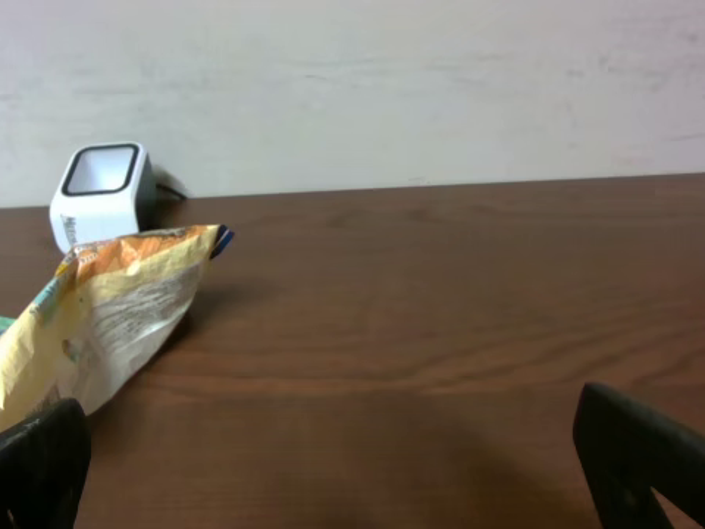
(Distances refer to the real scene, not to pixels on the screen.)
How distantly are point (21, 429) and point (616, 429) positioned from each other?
0.330 ft

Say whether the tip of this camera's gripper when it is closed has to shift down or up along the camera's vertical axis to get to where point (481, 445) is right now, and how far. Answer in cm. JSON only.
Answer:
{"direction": "down", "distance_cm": 7.3}

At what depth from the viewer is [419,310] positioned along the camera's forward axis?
15.70 inches

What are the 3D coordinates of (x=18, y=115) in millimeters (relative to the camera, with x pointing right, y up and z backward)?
(-395, 177, -534)

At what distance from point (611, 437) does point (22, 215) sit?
27.09 inches

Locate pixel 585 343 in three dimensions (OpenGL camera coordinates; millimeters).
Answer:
(171, -58, -363)

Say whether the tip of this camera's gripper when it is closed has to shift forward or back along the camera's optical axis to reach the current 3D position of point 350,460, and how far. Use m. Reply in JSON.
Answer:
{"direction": "forward", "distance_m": 0.185}

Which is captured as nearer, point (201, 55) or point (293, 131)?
point (201, 55)

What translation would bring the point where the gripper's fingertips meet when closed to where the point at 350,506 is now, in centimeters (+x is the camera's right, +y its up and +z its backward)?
(0.5, -9.5, -16.1)

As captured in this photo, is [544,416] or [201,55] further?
[201,55]

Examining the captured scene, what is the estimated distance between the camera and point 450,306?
40.4 cm

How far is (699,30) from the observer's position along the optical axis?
53.2 centimetres

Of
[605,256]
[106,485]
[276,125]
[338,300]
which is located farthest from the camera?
[276,125]

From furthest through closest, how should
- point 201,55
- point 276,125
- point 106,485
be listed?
point 276,125
point 201,55
point 106,485

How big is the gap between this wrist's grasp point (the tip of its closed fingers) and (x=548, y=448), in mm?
237

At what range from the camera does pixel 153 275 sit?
30.5 centimetres

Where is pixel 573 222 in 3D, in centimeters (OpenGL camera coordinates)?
(23.5, 4.5, -52.2)

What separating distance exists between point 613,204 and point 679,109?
0.15 m

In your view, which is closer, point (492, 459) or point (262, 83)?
point (492, 459)

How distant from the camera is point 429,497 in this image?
260mm

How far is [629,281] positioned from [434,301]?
173 millimetres

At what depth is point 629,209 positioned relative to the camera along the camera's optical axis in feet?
1.79

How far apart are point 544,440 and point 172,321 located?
0.839 feet

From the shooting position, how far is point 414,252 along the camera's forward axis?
1.576ft

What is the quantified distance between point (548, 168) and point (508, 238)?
0.556 feet

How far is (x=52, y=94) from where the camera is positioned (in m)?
0.52

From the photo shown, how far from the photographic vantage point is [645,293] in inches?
16.24
